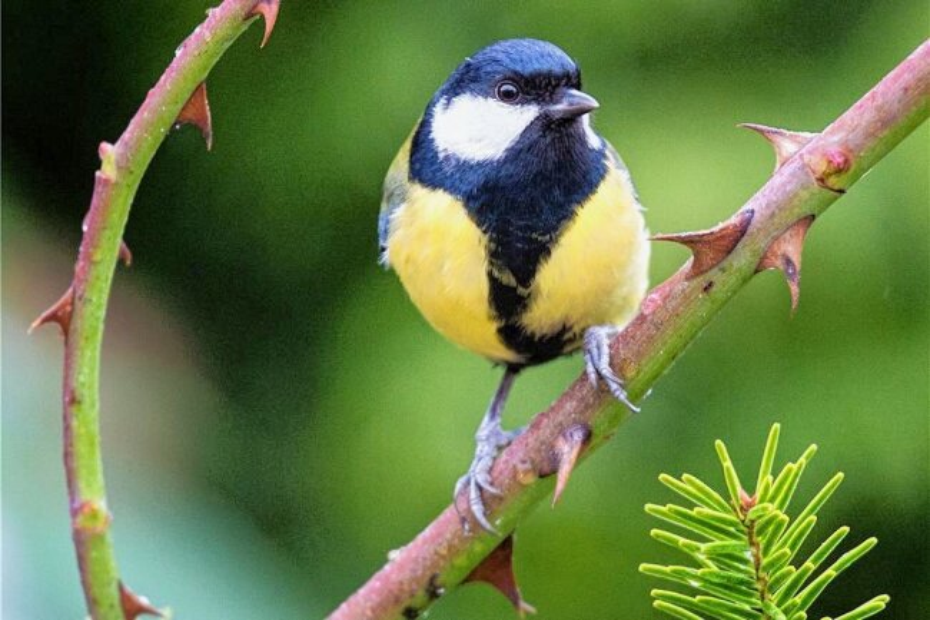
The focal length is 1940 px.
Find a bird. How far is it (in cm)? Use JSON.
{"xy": [515, 228], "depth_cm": 38.8}
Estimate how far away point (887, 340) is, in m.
0.494
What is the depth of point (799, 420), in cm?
49.0
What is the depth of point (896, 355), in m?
0.491
